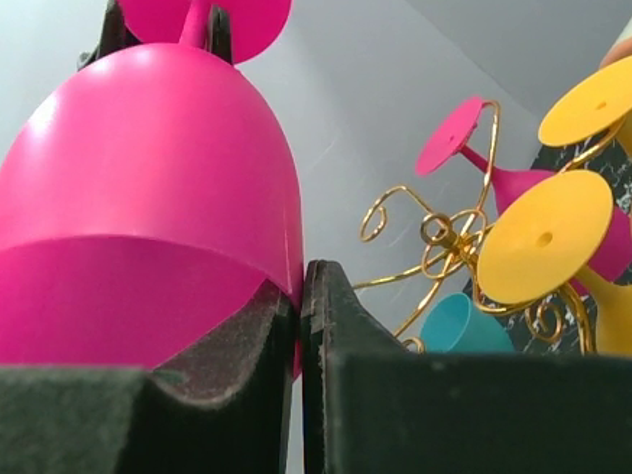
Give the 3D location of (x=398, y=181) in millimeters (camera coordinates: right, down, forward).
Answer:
(139, -94, 954)

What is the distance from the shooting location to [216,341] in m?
0.090

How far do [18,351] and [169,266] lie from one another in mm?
42

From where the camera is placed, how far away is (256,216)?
0.132 meters

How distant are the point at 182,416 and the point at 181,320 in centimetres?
9.5

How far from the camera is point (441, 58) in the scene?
0.985 m

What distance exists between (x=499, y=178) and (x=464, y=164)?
22.86 inches

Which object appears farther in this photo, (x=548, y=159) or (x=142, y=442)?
(x=548, y=159)

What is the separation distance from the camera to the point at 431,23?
0.979 meters

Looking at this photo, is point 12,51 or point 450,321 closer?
point 450,321

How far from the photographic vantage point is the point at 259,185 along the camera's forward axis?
139 mm

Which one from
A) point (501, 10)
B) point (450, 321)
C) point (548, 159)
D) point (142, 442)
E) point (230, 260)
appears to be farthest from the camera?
point (548, 159)

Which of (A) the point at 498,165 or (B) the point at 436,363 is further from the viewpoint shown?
(A) the point at 498,165

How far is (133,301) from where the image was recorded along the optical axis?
0.406ft

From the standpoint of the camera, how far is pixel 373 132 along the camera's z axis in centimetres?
94.2

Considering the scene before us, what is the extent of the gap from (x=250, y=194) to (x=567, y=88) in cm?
93.8

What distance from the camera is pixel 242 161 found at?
0.458ft

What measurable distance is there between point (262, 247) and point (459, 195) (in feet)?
2.976

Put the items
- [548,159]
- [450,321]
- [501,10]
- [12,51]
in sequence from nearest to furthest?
[450,321], [12,51], [501,10], [548,159]

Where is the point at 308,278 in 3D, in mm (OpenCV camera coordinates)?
(-2, 9, 127)

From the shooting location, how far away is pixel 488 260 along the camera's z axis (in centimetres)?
27.9

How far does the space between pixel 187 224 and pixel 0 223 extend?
0.127 feet

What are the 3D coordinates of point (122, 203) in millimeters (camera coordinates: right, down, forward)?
(-40, -7, 118)
